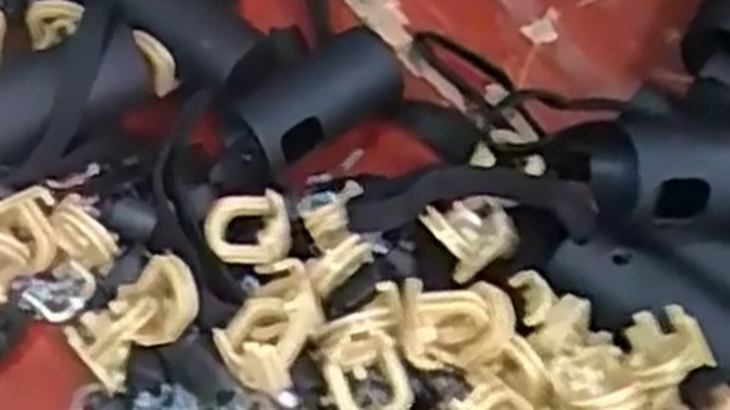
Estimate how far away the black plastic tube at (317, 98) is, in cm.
36.4
